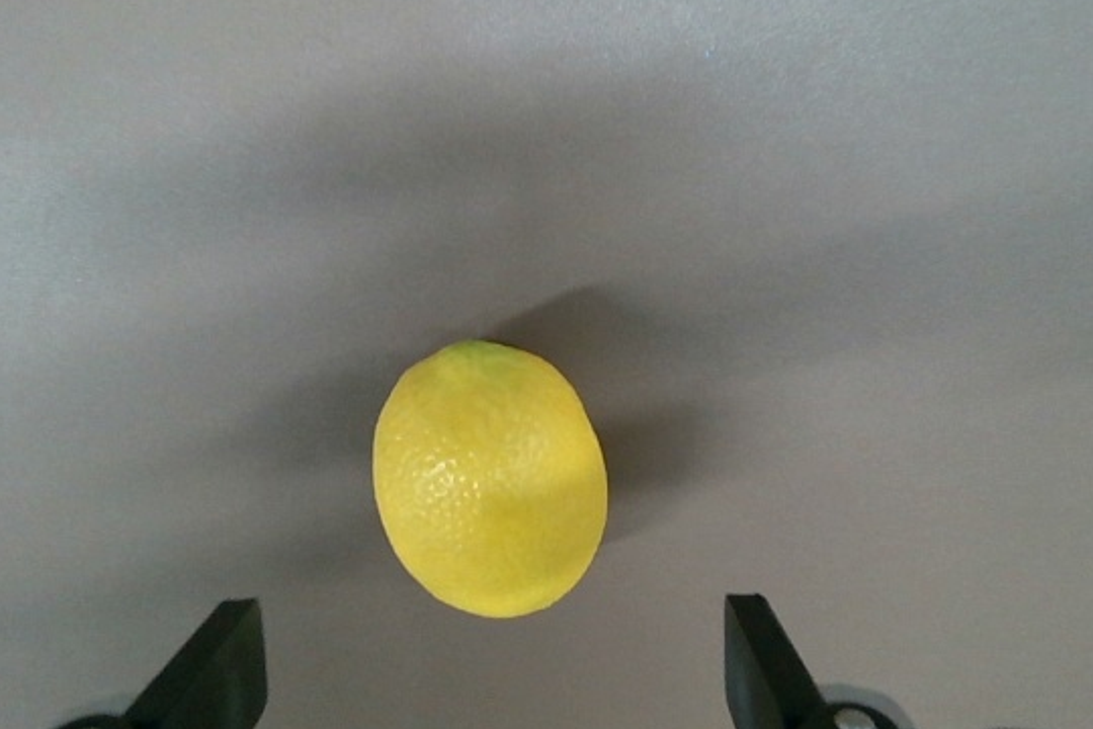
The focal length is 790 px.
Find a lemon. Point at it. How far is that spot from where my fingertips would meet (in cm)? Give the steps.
Where the fingertips would meet: at (495, 606), depth: about 16.4 cm
Lemon: at (488, 478), depth: about 20.1 cm
Forward = object depth - fingertip depth = 20.1 - 16.4 = 3.7 cm
Right of the fingertips: about -0.4 cm
Down from the fingertips: about -1.9 cm
Distance = sqrt(forward^2 + right^2 + down^2) = sqrt(3.7^2 + (-0.4)^2 + (-1.9)^2) = 4.2 cm
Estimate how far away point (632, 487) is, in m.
0.26
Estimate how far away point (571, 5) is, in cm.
22.0
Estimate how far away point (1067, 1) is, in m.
0.21
